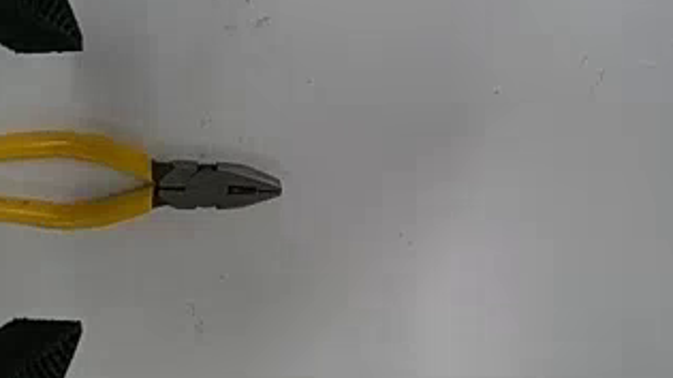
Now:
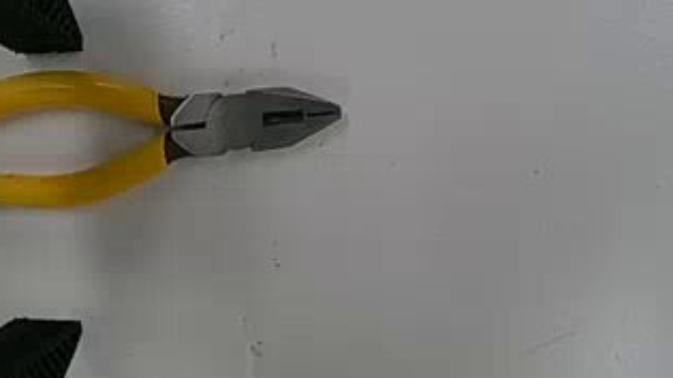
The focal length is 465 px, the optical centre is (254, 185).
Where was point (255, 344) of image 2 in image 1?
[197, 328]
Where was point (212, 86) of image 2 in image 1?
[190, 154]
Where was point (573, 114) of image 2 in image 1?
[434, 206]
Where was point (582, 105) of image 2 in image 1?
[440, 202]
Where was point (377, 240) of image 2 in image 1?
[293, 269]
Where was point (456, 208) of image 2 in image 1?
[349, 255]
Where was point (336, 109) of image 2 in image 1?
[279, 190]
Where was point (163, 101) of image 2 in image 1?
[155, 166]
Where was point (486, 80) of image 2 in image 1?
[384, 178]
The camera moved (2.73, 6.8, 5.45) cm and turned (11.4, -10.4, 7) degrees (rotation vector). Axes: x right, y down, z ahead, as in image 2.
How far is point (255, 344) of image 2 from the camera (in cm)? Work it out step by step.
In image 1: (197, 328)
Lens distortion: small
Without the rotation = (197, 328) rotated by (-11.4, 10.4, -7) degrees = (306, 438)
Parallax in y = 438 - 344 = 94 px
Pixels from centre = 438 - 185 = 253 px
Depth = (focal length * move down - pixels from centre * move ahead) / parallax = (465 * 6.8 - 253 * 5.45) / 94 = (3162 - 1378.85) / 94 = 1783.15 / 94 = 19.0 cm
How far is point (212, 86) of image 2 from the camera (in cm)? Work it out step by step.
In image 1: (190, 154)
Lens distortion: small
Without the rotation = (190, 154) rotated by (-11.4, 10.4, -7) degrees = (277, 250)
Parallax in y = 250 - 86 = 164 px
Pixels from centre = 250 - 185 = 65 px
Depth = (focal length * move down - pixels from centre * move ahead) / parallax = (465 * 6.8 - 65 * 5.45) / 164 = (3162 - 354.25) / 164 = 2807.75 / 164 = 17.1 cm
